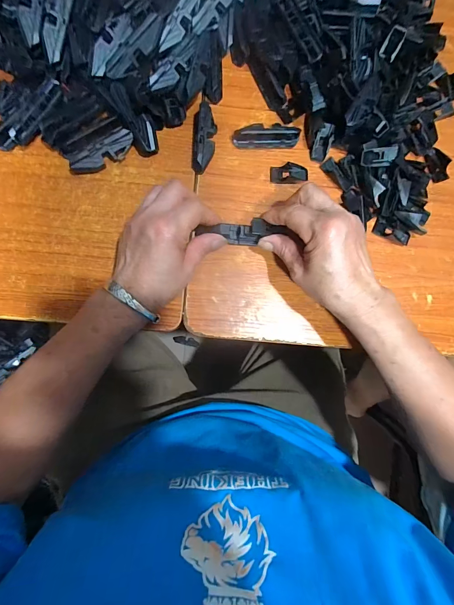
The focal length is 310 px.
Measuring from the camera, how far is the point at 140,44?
30.8 cm

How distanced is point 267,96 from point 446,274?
29.4 centimetres

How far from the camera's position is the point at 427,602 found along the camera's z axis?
0.172 m

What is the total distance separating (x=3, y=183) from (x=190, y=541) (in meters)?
0.382

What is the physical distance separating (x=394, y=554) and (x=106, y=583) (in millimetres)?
178

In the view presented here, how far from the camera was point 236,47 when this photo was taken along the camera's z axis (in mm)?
345

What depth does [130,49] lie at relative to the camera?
12.04 inches

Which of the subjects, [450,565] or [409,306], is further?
[409,306]

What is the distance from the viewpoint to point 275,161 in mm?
352

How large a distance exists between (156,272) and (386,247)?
26.1 cm

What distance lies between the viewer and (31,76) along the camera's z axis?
0.331 meters

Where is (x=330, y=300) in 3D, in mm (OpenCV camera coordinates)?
(93, -2, 276)

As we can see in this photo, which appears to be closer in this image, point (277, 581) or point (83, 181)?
point (277, 581)

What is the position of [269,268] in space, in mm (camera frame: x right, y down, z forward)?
(47, -38, 343)

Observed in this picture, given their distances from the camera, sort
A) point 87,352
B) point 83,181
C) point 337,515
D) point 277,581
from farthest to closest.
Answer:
point 83,181 → point 87,352 → point 337,515 → point 277,581

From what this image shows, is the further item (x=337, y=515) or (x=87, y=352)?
(x=87, y=352)

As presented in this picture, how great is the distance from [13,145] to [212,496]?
1.302 feet

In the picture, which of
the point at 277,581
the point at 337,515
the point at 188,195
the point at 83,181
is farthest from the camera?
the point at 83,181

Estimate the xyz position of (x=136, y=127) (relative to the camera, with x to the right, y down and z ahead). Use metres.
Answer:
(-0.095, -0.184, 0.325)

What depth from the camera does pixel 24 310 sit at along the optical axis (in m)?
0.320

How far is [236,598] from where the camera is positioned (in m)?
0.173

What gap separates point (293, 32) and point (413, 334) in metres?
0.343

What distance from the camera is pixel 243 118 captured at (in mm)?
356
